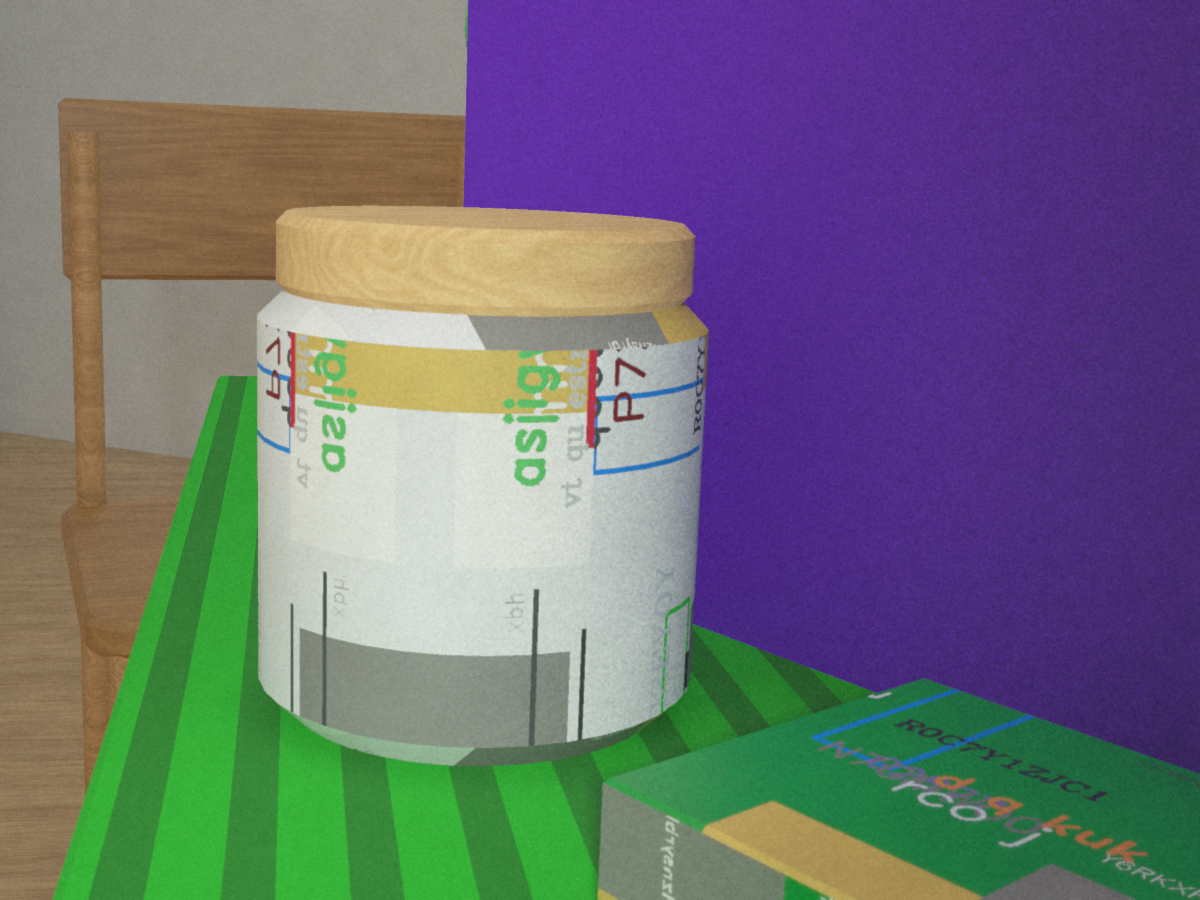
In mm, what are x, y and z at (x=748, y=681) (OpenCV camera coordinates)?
(32, 50, 333)

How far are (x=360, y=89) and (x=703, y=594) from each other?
334.5 cm

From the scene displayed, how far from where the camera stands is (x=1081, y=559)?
0.945 feet

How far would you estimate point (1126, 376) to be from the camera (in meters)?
0.277

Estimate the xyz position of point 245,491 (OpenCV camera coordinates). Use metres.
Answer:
(-0.112, 0.013, 0.488)

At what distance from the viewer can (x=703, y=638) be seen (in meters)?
0.361

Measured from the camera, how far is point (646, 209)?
370 mm

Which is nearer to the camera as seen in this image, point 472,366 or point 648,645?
point 472,366

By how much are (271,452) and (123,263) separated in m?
1.283

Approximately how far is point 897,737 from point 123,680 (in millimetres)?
171

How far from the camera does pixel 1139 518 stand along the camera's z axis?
10.95 inches

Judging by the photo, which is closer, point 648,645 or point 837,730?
point 837,730

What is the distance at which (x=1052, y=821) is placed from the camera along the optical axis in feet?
0.667

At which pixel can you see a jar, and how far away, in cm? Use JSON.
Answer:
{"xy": [478, 478], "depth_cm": 26.6}

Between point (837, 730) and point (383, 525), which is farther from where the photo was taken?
point (383, 525)

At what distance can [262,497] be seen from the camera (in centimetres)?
29.4

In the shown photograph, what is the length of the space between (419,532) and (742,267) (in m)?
0.115

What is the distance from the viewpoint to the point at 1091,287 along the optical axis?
281 millimetres
